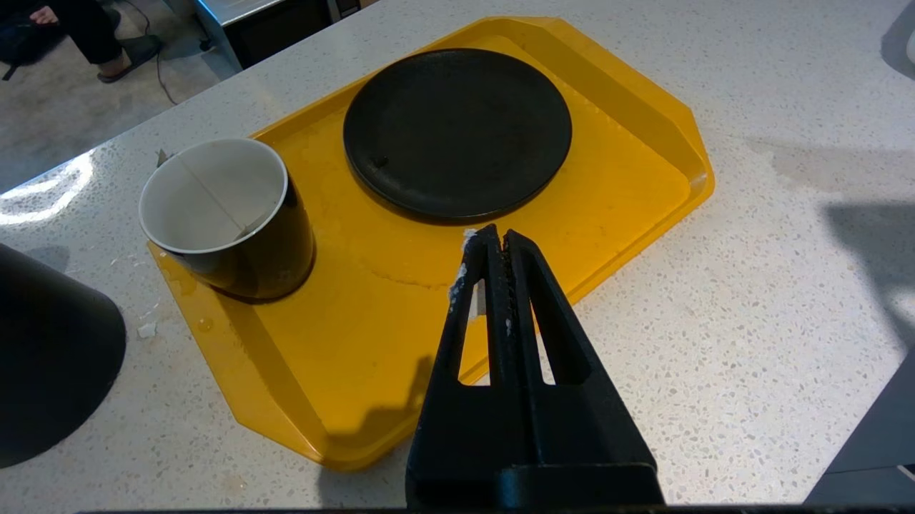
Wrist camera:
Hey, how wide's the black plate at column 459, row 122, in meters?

0.201 m

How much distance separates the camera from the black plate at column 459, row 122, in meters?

0.425 m

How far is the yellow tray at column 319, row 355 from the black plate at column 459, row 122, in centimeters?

23.8 cm

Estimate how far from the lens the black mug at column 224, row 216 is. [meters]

0.337 m

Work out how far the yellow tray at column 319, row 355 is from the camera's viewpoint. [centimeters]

33.2 cm

